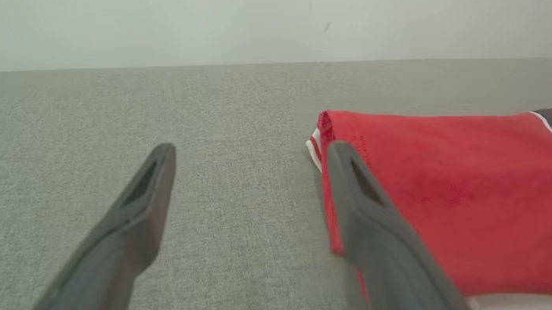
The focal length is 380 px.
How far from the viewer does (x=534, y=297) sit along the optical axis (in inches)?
8.10

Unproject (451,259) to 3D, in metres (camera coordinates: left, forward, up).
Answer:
(-0.089, 0.200, -0.053)

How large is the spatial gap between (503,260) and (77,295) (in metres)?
0.209

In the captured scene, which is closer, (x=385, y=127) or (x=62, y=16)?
(x=385, y=127)

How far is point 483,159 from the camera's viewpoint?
24.7 centimetres

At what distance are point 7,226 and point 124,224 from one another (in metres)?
0.195

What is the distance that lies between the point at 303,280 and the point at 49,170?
0.192 m

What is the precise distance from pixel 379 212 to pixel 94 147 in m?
0.255

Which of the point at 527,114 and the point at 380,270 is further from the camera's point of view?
the point at 527,114

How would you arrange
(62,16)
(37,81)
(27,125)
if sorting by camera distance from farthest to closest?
(62,16)
(37,81)
(27,125)

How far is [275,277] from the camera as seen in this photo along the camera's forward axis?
0.692 ft

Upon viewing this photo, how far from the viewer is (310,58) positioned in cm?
64.9

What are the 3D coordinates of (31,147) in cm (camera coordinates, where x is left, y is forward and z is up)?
(18.9, 27.9, 0.6)

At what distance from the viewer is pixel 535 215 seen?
22.4cm

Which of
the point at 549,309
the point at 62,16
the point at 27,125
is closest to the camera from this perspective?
the point at 549,309

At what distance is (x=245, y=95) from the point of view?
1.206 feet

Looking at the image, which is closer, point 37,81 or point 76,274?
point 76,274

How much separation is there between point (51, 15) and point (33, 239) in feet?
1.437

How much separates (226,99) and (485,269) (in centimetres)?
24.7

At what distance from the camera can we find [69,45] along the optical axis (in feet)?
1.797

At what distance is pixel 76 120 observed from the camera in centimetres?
31.3

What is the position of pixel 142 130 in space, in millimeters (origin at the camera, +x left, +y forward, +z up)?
(110, 305, 20)

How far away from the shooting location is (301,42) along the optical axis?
2.073 ft
